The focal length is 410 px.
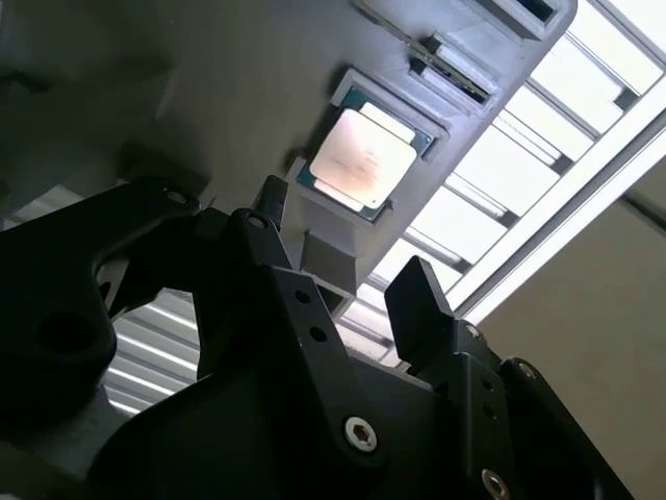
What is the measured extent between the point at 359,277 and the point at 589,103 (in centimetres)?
15.3

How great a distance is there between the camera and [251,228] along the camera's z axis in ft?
0.348

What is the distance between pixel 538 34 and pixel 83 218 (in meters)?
0.172

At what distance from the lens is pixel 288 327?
75 mm

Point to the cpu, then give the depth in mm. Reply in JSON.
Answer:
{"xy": [363, 155], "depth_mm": 198}

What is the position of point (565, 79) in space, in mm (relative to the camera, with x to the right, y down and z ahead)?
(114, -83, 198)

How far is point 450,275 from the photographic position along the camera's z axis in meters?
0.262

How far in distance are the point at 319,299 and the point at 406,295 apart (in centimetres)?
6.7

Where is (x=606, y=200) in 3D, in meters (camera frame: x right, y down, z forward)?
(0.155, -0.028, 0.230)

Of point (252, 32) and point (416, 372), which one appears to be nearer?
point (416, 372)

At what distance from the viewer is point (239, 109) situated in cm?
20.2

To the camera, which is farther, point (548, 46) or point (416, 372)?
point (548, 46)

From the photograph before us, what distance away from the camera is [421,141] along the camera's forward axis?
0.648 ft

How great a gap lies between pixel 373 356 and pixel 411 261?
0.549 feet

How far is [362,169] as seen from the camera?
0.202m

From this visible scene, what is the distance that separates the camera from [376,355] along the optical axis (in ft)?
0.990

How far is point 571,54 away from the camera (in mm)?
192

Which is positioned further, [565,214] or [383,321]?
[383,321]
